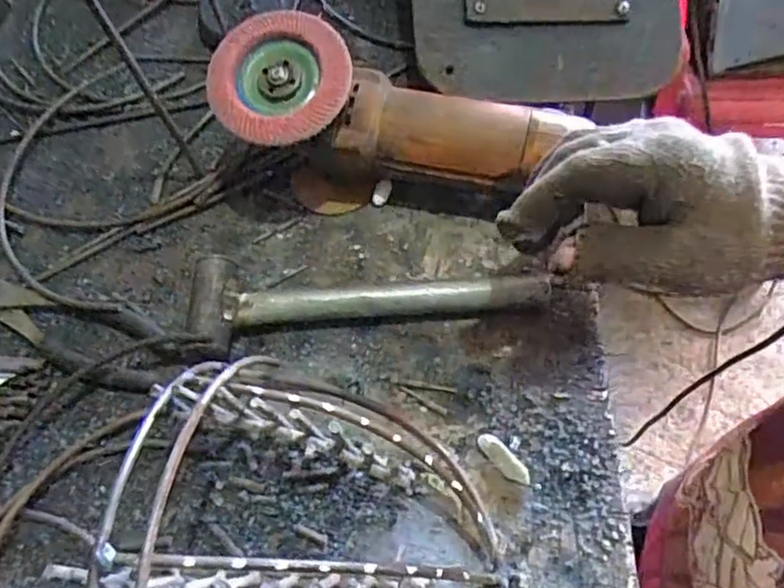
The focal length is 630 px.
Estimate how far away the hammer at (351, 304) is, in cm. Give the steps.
Edge pixels: (193, 281), (544, 302)
True size parallel to the image plane ≈ 23.9 cm
Apparent size = sqrt((544 - 193)^2 + (302 - 281)^2) = 352 px
Distance = focal length * true size / apparent size = 630 * 23.9 / 352 = 42.8 cm
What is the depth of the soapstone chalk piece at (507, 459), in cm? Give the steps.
Edge pixels: (480, 435), (528, 485)
True size parallel to the image plane ≈ 4.3 cm
Apparent size = sqrt((528 - 480)^2 + (485 - 435)^2) = 69 px
Distance = focal length * true size / apparent size = 630 * 4.3 / 69 = 39.3 cm
